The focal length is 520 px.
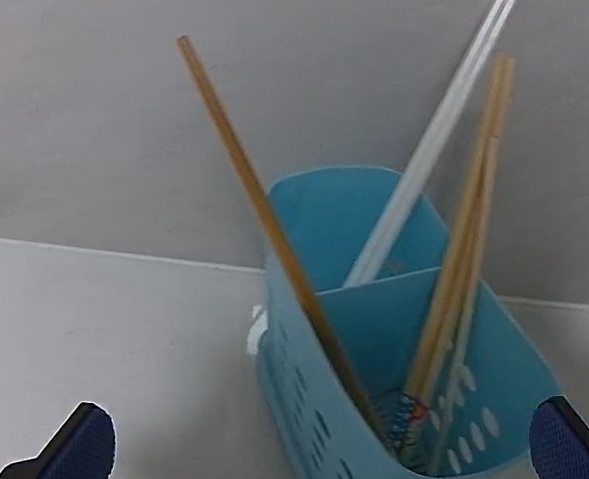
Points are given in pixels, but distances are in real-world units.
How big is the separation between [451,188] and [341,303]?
5.57 inches

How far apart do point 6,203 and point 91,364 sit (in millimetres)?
144

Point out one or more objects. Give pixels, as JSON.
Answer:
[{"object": "blue slotted utensil holder", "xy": [392, 389]}]

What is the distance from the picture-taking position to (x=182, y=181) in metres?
0.326

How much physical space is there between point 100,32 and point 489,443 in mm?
289

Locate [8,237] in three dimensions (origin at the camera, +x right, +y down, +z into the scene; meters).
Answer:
(-0.230, -0.004, 0.373)

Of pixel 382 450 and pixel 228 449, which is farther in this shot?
pixel 228 449

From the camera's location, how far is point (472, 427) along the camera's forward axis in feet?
0.733

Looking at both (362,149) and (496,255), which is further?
(496,255)

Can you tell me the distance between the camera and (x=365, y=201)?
26.1cm

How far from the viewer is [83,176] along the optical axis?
1.077 feet

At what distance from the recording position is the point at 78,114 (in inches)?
11.62

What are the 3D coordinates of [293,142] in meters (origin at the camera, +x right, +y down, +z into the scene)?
(-0.001, -0.057, 0.301)

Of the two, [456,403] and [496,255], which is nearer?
[456,403]

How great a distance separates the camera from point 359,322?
0.218 meters

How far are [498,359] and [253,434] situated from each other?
5.91 inches

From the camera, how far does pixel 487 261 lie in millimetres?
352

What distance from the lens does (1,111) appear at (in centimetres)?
29.4
